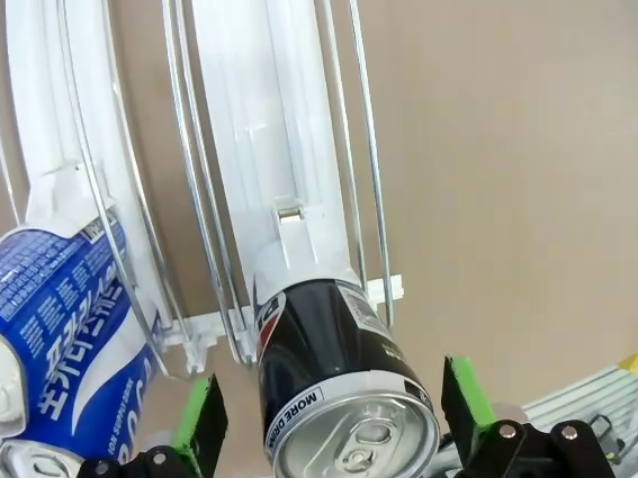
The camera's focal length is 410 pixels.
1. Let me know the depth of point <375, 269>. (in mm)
259 millimeters.
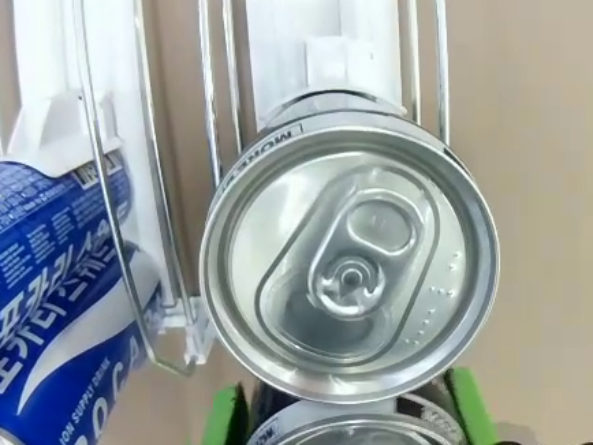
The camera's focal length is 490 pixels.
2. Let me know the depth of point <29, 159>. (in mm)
159 millimeters.
